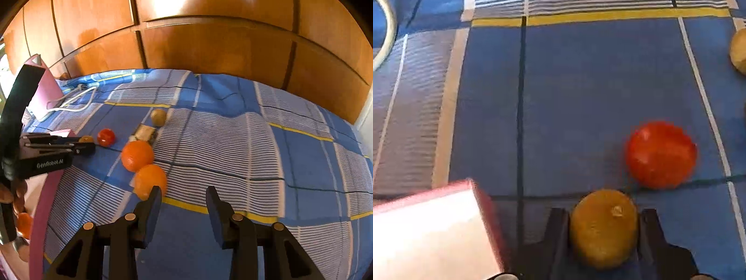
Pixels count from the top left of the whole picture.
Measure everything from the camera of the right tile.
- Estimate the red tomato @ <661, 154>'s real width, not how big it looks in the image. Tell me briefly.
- Roughly 1.2 inches.
